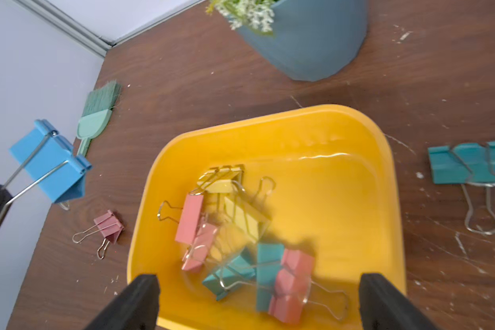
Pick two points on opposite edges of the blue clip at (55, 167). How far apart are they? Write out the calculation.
Actual size: about 5.0 cm
Opposite edges: (24, 136), (83, 195)
Size in pixels = sqrt((83 - 24)^2 + (195 - 136)^2) = 83 px
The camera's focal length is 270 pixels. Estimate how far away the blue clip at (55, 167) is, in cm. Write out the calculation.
Depth = focal length * actual size / size in pixels = 270 * 5.0 / 83 = 16.3 cm
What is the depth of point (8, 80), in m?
0.55
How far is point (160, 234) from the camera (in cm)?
29.8
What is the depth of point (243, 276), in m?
0.25
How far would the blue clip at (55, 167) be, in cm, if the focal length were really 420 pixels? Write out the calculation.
Depth = focal length * actual size / size in pixels = 420 * 5.0 / 83 = 25.3 cm
